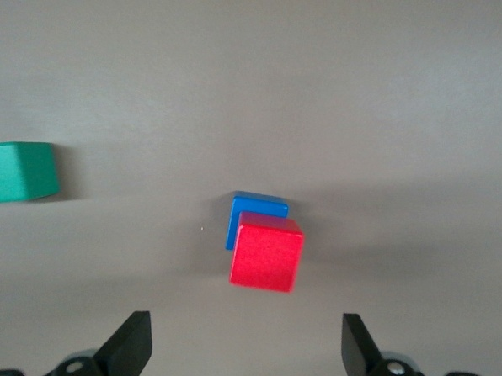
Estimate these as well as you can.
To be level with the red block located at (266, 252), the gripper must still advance 2.8 inches.
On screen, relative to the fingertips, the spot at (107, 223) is higher.
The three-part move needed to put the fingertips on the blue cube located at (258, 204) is 0.0 inches to the right, 1.7 inches up and 5.2 inches forward.
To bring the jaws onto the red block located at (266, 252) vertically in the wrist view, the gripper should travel 0.6 inches up.
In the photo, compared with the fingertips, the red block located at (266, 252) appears higher.
